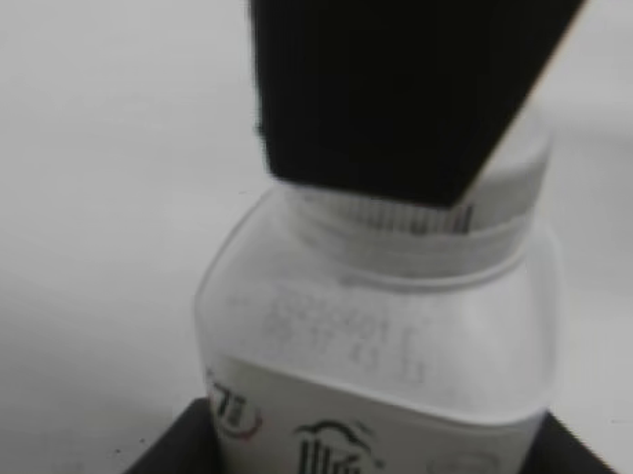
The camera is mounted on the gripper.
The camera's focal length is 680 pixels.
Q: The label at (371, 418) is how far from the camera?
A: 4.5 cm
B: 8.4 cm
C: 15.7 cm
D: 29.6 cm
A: B
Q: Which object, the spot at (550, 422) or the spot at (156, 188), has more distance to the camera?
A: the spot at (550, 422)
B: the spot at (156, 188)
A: B
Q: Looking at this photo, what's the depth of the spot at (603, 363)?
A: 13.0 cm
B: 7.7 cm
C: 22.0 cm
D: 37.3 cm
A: C
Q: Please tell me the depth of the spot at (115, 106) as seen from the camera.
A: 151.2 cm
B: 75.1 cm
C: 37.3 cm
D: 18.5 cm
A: C
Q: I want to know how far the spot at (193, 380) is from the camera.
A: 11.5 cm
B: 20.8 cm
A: B
